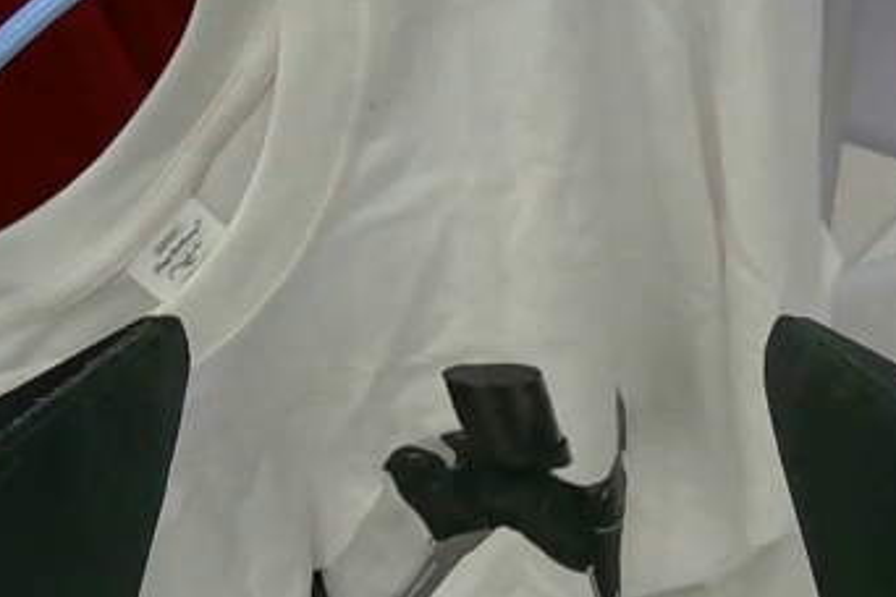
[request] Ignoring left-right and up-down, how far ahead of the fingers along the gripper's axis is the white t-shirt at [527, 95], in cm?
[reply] 12.0
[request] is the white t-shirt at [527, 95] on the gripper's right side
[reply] yes
